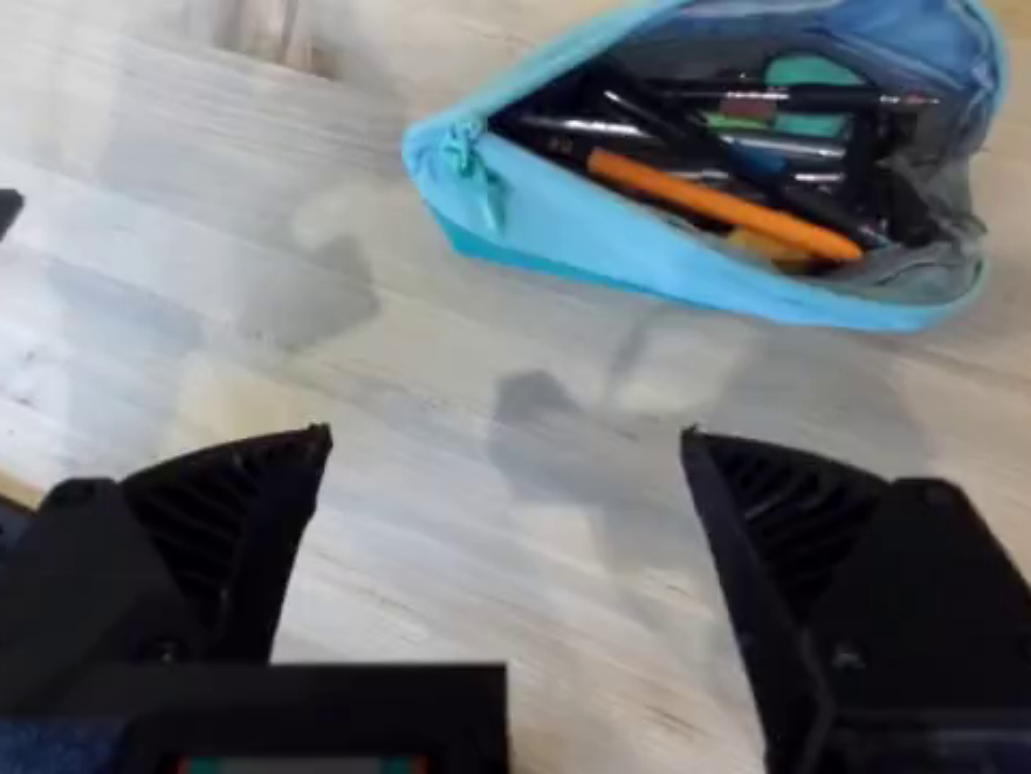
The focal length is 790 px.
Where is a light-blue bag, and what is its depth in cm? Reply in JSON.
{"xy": [527, 216], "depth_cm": 33.0}
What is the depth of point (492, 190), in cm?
32.0
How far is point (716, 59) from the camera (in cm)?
32.7
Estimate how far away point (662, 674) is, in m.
0.388
